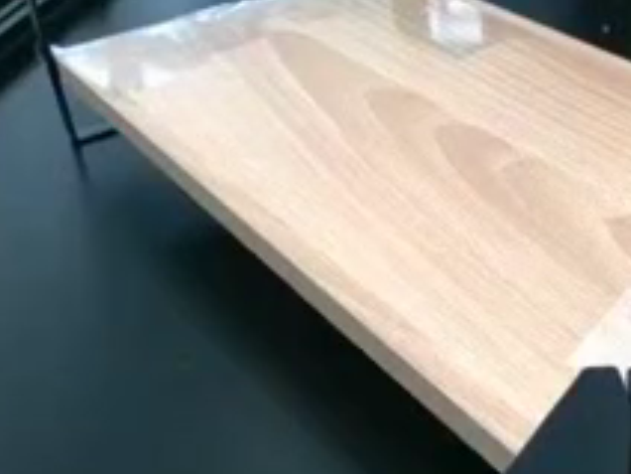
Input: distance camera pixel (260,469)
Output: 31.8 cm
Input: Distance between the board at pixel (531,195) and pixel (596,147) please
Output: 4.2 cm
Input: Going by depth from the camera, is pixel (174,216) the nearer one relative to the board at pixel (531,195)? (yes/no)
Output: no
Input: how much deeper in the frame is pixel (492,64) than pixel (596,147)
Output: 7.6 cm
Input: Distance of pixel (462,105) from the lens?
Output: 41.1 cm
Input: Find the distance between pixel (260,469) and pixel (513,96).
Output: 19.4 cm
